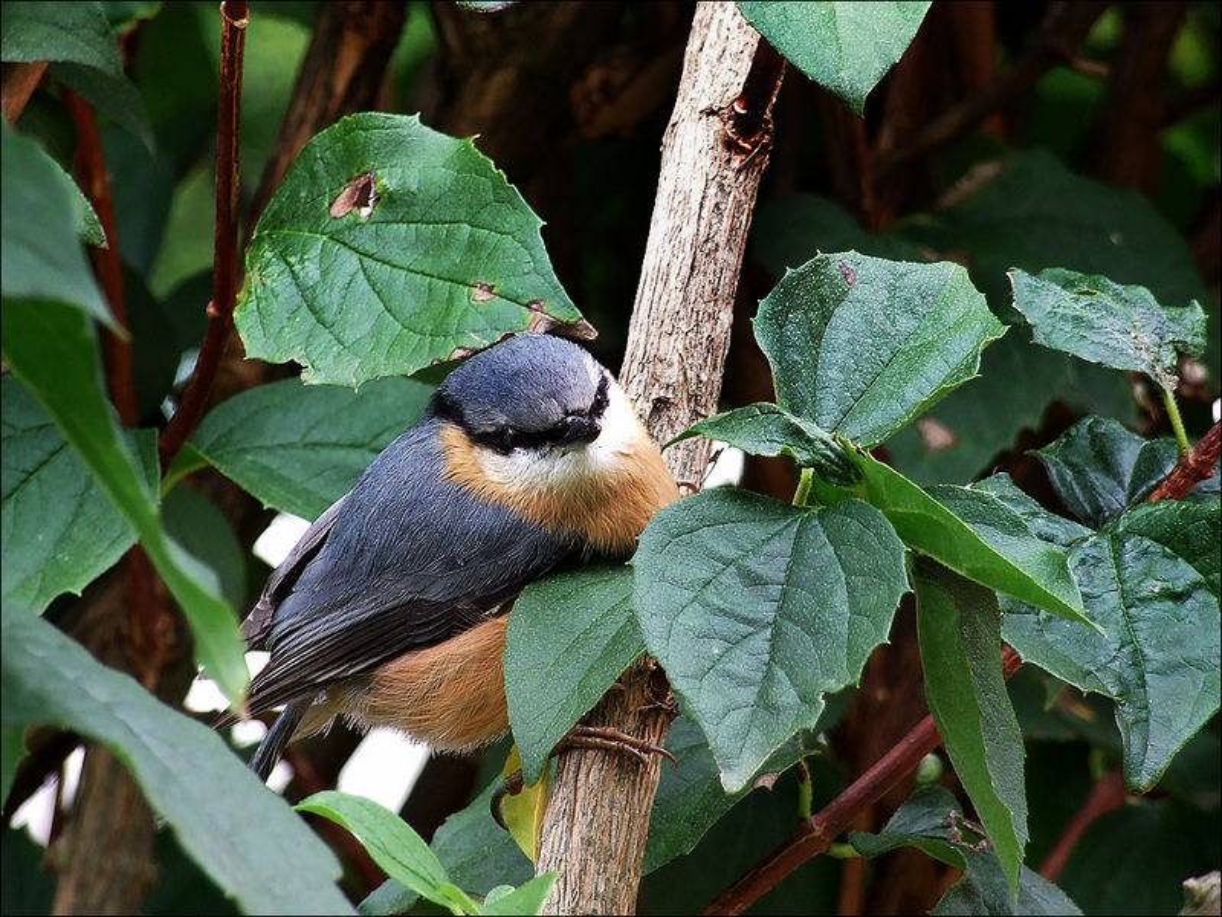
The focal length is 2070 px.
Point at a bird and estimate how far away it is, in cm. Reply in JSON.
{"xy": [452, 549], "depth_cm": 47.8}
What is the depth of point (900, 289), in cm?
38.4
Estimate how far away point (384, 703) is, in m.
0.49
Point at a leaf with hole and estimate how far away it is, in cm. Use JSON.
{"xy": [393, 255], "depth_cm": 40.5}
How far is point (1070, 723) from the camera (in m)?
0.49
